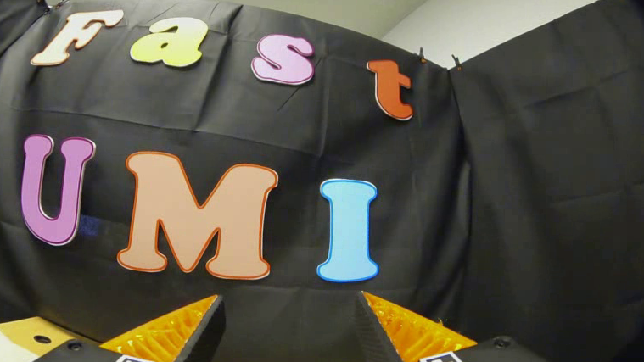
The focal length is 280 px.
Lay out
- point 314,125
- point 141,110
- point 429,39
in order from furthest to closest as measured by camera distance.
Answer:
point 429,39 → point 314,125 → point 141,110

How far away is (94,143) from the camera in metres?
0.463

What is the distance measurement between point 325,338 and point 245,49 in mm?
915

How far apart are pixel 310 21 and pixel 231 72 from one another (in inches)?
16.20

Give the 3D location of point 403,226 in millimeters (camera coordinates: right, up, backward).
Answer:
(235, -146, -740)

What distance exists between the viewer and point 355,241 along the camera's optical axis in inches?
25.97

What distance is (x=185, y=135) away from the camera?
55.5 cm

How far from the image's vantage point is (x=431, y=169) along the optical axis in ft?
2.769

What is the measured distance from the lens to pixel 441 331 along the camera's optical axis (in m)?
0.103

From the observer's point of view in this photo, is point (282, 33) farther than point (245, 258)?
Yes

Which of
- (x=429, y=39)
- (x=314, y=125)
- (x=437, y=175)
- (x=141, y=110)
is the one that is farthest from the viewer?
(x=429, y=39)

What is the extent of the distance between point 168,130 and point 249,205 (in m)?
0.275

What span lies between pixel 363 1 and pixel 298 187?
6.443 feet

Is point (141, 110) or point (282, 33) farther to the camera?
point (282, 33)

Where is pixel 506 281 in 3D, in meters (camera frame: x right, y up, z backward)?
(0.608, -0.361, -0.670)

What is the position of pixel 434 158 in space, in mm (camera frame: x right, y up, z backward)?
(383, 84, -865)

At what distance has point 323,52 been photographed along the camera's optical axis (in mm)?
789

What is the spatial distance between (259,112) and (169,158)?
25.4 cm

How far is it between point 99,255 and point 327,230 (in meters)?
0.556

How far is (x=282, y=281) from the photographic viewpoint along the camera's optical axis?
576 mm

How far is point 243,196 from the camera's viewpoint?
1.905 feet

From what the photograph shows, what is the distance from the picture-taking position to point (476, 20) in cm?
114.9
